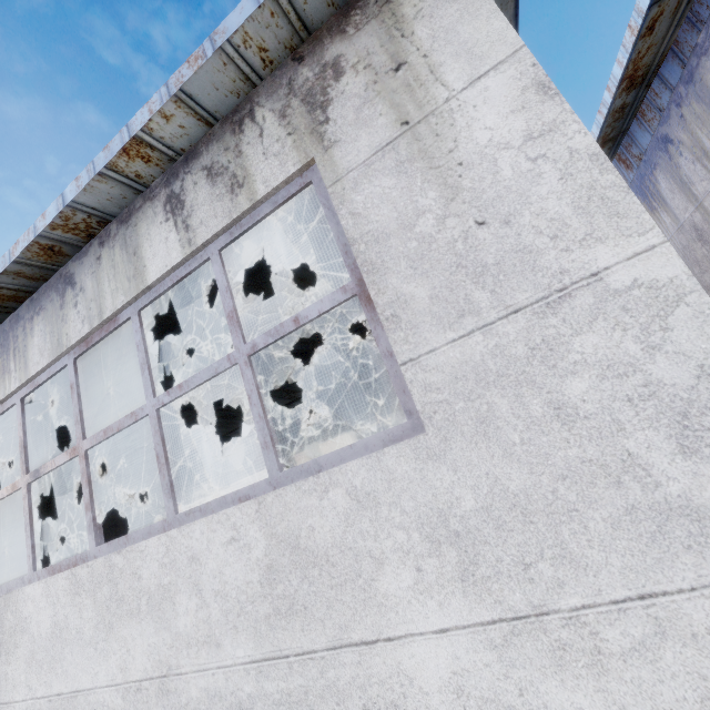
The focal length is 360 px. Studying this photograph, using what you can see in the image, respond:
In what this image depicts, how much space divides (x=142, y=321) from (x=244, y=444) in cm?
1831

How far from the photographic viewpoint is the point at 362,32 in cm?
254

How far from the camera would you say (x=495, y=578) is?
1768 millimetres

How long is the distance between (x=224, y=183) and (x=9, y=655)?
5.02 meters

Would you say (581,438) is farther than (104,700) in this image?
No

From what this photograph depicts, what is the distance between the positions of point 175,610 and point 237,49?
13.8 ft

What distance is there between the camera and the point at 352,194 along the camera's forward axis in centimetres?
241

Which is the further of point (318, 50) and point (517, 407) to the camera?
point (318, 50)

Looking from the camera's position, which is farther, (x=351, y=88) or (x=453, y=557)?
(x=351, y=88)

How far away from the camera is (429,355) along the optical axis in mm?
2047

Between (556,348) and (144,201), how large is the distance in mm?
3776

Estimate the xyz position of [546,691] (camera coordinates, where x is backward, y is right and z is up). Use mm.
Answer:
(-1624, 875, -1540)

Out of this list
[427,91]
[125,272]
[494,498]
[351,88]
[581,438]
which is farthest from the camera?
[125,272]

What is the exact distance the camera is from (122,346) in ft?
19.7

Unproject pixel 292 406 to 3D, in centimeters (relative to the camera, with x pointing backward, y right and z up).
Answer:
(-1677, -296, -244)

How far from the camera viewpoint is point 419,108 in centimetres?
227

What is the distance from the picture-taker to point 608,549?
1.59 metres

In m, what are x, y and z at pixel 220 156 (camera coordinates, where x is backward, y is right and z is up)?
(-3.05, -1.16, 1.70)

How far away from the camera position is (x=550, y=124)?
191cm

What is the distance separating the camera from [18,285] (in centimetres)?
399

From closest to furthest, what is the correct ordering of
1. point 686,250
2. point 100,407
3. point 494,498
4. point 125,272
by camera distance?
point 494,498 → point 125,272 → point 686,250 → point 100,407

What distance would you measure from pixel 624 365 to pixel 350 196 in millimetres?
1872

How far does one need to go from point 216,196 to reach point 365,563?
298 centimetres
